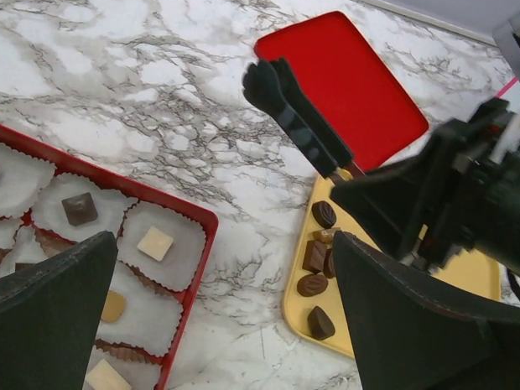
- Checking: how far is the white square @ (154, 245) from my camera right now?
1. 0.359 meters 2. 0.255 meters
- 1. 0.359 meters
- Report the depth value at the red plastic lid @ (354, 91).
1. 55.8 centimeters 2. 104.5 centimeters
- 1. 55.8 centimeters
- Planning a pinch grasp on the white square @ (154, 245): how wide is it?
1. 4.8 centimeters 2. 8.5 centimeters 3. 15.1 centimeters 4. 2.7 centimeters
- 4. 2.7 centimeters
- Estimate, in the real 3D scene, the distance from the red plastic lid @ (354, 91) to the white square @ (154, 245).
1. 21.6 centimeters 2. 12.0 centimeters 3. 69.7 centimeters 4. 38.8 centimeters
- 4. 38.8 centimeters
